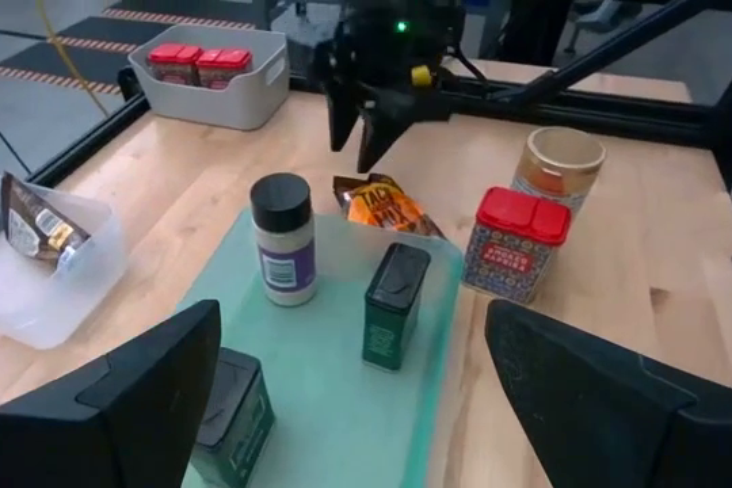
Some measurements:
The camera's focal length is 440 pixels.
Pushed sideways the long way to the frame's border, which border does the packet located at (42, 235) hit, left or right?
right
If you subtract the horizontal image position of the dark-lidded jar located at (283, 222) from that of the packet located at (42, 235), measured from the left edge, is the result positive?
no
